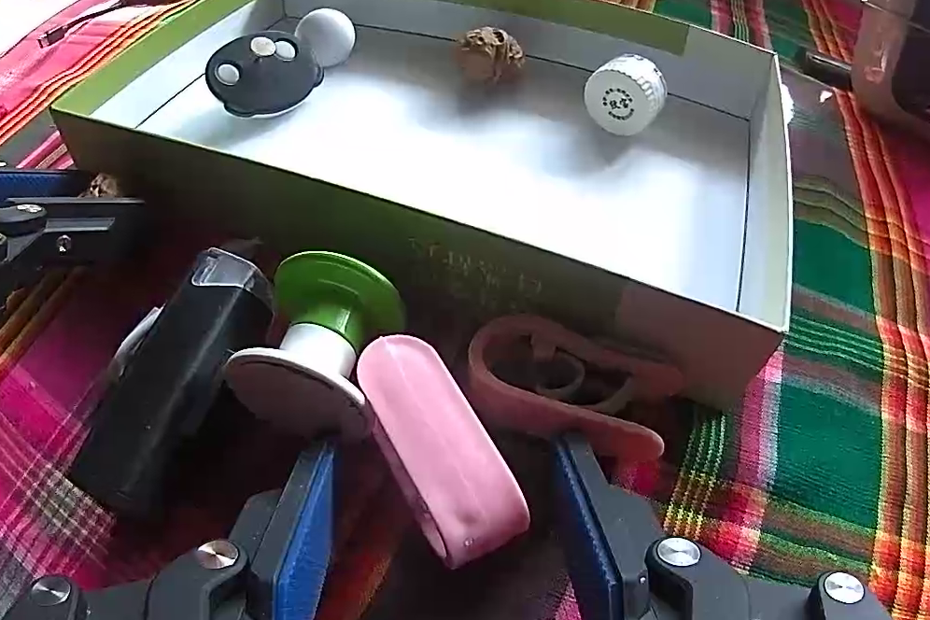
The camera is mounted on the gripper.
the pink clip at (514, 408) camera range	12.0 cm.
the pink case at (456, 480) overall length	4.7 cm.
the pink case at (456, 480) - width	1.9 cm.
